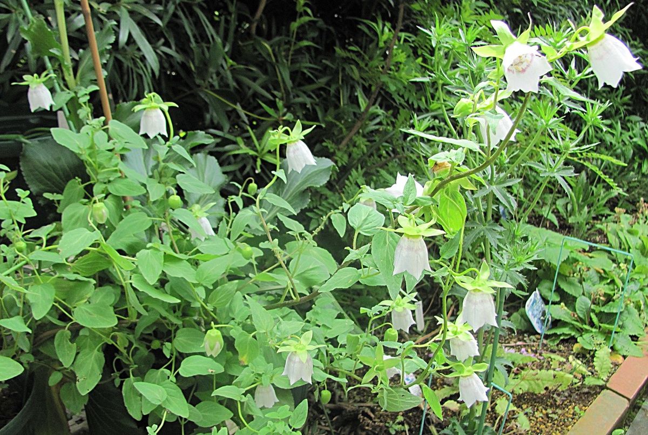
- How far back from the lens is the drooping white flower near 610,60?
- 518 millimeters.
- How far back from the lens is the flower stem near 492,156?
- 565 millimeters.
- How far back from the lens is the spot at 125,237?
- 686 millimeters.
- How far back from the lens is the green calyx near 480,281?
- 577 millimeters.
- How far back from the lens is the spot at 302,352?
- 615 millimeters.
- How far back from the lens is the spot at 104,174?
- 717 millimeters.
